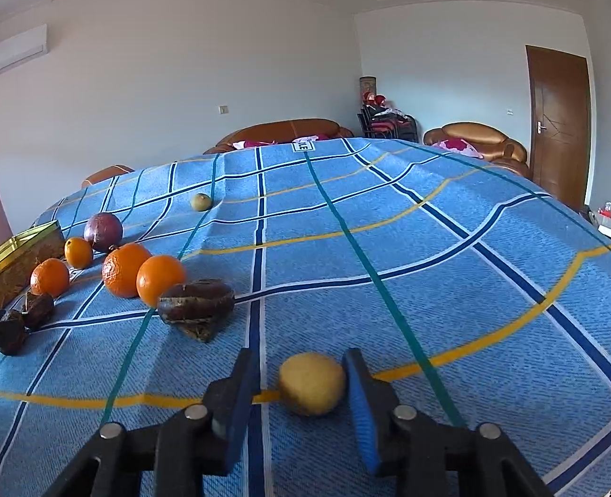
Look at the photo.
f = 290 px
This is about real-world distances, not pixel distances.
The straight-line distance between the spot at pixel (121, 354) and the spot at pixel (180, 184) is 15 in.
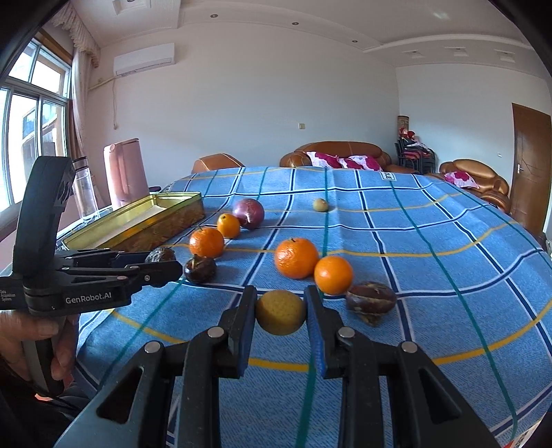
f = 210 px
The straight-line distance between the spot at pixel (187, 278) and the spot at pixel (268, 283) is 4 in.
